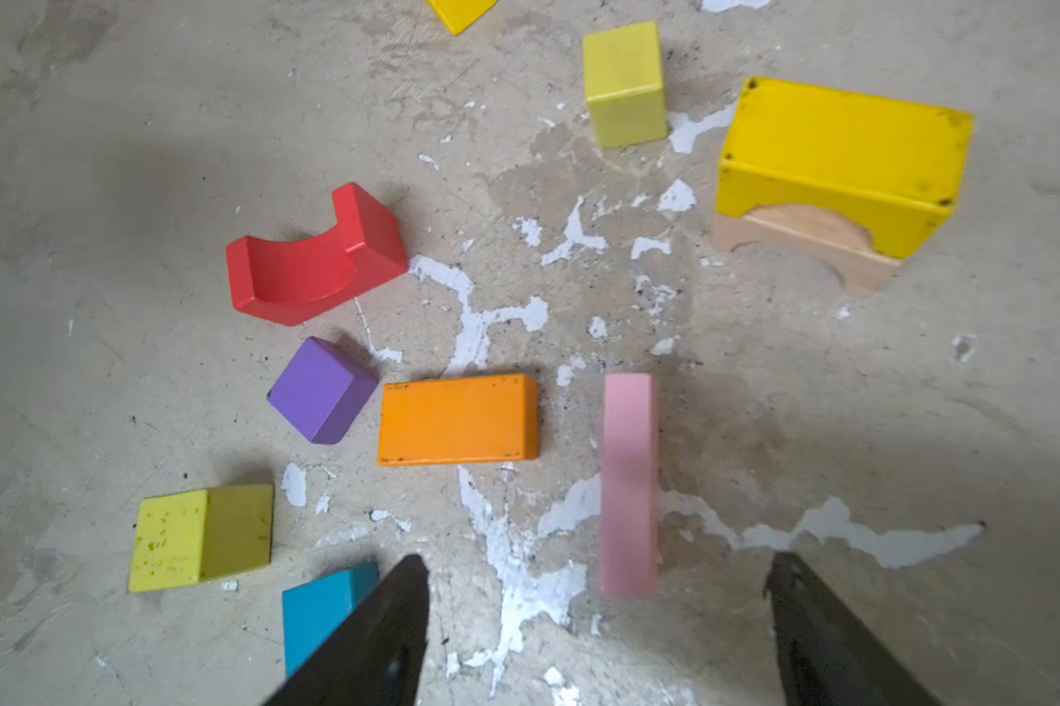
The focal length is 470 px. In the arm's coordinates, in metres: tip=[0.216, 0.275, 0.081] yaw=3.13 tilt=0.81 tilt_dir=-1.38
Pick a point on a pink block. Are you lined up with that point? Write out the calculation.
Pink block: at (629, 478)
Where the gripper would land, going straight down: (625, 550)
Gap right in the image ≈ 0.002 m
Gap up in the image ≈ 0.018 m
Image right, in the arm's axes = (cos(yaw), sin(yaw)) = (cos(3.13), sin(3.13)) = (-1.000, 0.012)
Image up, in the arm's axes = (-sin(yaw), cos(yaw)) = (-0.012, -1.000)
Move = gap right · image right + gap up · image up = 0.002 · (-1.000, 0.012) + 0.018 · (-0.012, -1.000) = (-0.002, -0.018) m
New position = tip + move = (0.216, 0.275) + (-0.002, -0.018) = (0.214, 0.257) m
Distance to move = √((-0.002)² + (-0.018)²) = 0.018 m
Lined up (within 0.02 m)? 0.018 < 0.02, so yes
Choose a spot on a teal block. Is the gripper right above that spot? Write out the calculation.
Teal block: at (323, 612)
Where the gripper would land, going straight down: (625, 550)
Gap right in the image ≈ -0.108 m
Gap up in the image ≈ -0.022 m
Image right, in the arm's axes = (cos(yaw), sin(yaw)) = (cos(3.13), sin(3.13)) = (-1.000, 0.012)
Image up, in the arm's axes = (-sin(yaw), cos(yaw)) = (-0.012, -1.000)
Move = gap right · image right + gap up · image up = -0.108 · (-1.000, 0.012) + (-0.022) · (-0.012, -1.000) = (0.108, 0.021) m
New position = tip + move = (0.216, 0.275) + (0.108, 0.021) = (0.324, 0.296) m
Distance to move = √(0.108² + 0.021²) = 0.110 m
Lined up (within 0.02 m)? 0.110 ≥ 0.02, so no
